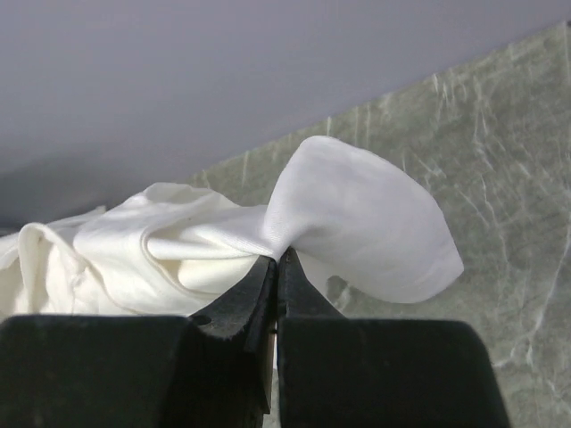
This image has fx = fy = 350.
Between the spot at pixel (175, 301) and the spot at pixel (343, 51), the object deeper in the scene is the spot at pixel (343, 51).
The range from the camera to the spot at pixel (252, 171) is fifty-nine centimetres.
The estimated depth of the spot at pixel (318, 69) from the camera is forty-five centimetres.
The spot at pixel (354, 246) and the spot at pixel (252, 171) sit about forty-three centimetres from each other.
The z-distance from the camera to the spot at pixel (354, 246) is seventeen centimetres.
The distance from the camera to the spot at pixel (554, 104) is forty-three centimetres.
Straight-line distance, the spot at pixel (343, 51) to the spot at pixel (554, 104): twenty-seven centimetres.
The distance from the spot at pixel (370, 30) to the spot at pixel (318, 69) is eight centimetres.
